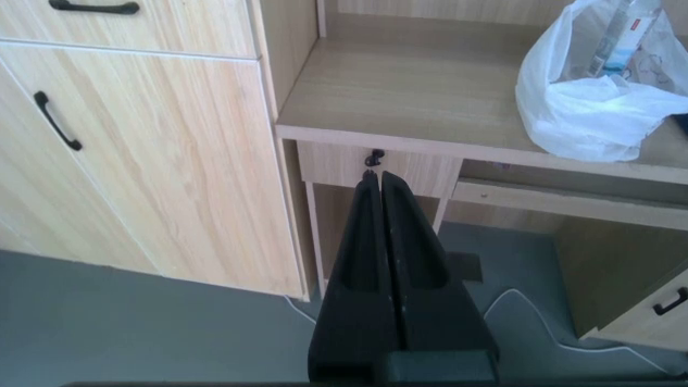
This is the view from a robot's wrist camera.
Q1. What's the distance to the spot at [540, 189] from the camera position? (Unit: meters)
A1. 0.650 meters from the camera.

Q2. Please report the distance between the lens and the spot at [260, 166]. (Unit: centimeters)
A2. It's about 67.2 centimeters away.

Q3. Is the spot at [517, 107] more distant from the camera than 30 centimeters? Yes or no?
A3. yes

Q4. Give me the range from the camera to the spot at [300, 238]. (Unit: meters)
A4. The spot at [300, 238] sits about 0.848 meters away.

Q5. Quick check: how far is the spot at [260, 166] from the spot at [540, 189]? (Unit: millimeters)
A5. It comes to 518 millimeters.

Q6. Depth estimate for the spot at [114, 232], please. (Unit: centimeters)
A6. Approximately 91.0 centimeters.

